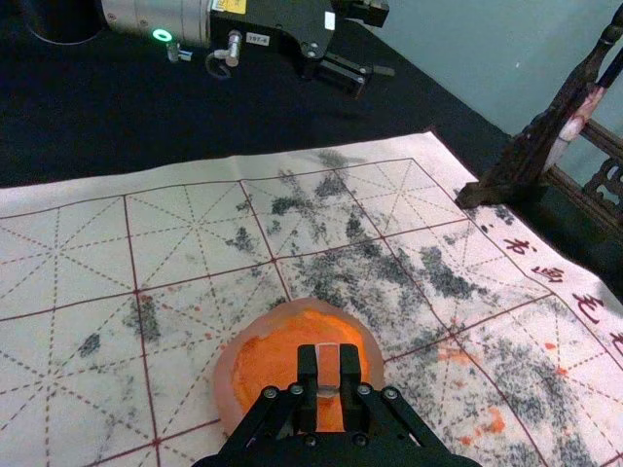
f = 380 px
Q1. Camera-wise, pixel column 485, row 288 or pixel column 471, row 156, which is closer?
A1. Pixel column 485, row 288.

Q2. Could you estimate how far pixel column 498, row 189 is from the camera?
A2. Roughly 14.4 inches.

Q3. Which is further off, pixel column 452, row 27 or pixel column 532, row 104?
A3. Pixel column 452, row 27.

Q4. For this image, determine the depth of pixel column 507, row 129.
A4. Roughly 19.3 inches.

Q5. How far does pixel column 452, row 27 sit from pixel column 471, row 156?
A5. Roughly 9.2 inches.

